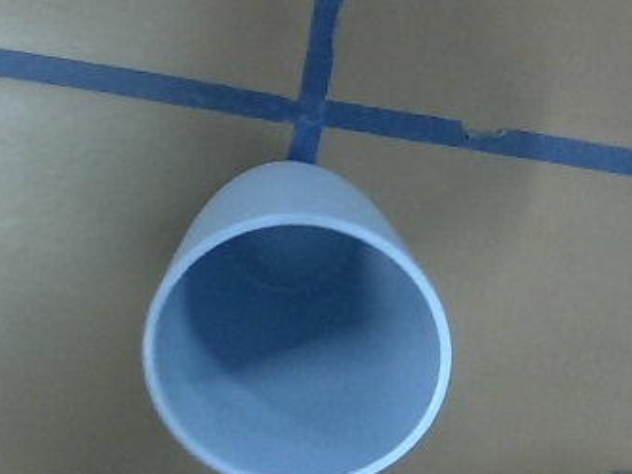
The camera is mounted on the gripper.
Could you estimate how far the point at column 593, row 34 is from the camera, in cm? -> 34.4 centimeters
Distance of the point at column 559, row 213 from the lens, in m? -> 0.370 meters
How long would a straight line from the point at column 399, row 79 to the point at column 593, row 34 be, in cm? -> 7.8 centimeters
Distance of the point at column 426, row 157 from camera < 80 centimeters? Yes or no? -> yes
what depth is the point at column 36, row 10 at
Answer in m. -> 0.330 meters
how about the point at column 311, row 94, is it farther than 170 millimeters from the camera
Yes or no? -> yes
